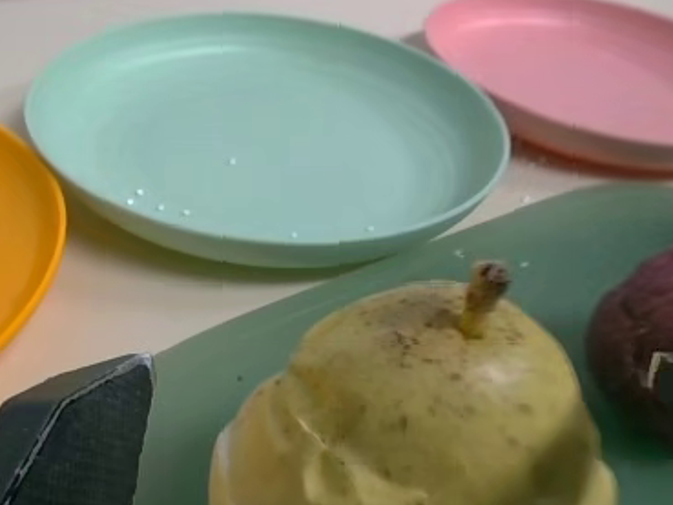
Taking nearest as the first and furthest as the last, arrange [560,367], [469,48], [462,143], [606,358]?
[560,367], [606,358], [462,143], [469,48]

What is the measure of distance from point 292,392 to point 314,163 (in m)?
0.20

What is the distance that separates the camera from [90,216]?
264mm

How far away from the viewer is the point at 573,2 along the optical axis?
18.48 inches

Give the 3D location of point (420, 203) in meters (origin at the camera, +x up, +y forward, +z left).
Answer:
(0.019, 0.288, -0.033)

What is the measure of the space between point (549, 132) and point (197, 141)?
155 millimetres

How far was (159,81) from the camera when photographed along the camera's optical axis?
1.117 ft

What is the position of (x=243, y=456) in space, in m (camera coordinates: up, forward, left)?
(-0.033, 0.115, 0.015)

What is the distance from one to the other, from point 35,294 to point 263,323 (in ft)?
0.22

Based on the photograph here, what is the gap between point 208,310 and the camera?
230mm

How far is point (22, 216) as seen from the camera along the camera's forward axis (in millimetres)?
243

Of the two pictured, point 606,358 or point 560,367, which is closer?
point 560,367

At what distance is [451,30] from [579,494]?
14.40 inches

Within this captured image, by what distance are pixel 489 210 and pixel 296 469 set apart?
0.22 m

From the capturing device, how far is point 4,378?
0.20 meters

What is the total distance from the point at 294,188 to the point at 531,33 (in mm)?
243

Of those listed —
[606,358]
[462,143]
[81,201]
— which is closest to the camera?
[606,358]

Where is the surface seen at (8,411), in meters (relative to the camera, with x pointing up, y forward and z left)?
(-0.016, 0.072, 0.033)

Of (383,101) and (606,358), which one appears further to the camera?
(383,101)

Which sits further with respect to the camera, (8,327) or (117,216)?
(117,216)

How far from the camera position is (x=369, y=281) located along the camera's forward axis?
0.25m

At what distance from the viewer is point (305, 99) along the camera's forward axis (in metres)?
0.35

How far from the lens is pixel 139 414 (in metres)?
0.09
